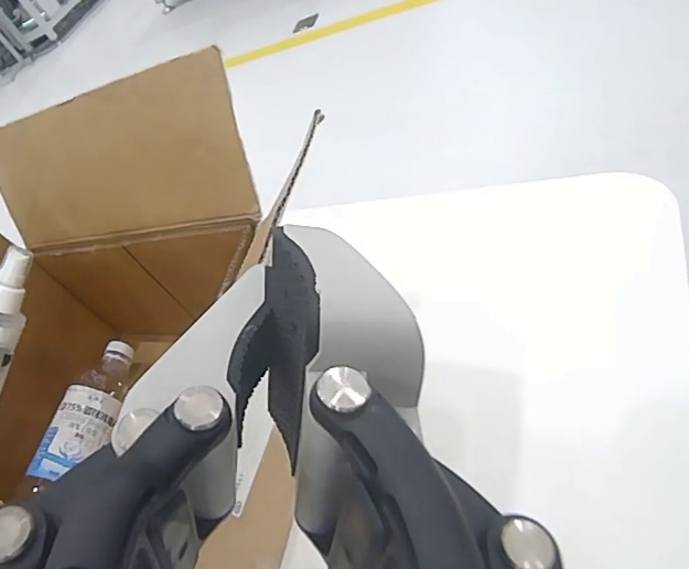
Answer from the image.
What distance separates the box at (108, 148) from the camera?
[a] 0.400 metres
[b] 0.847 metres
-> a
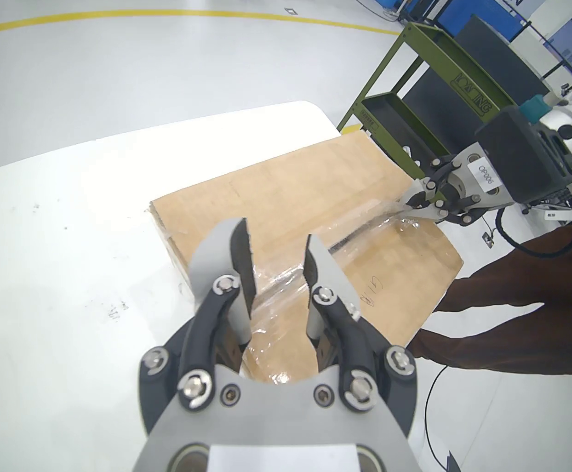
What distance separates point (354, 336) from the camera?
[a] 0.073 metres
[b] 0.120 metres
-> a
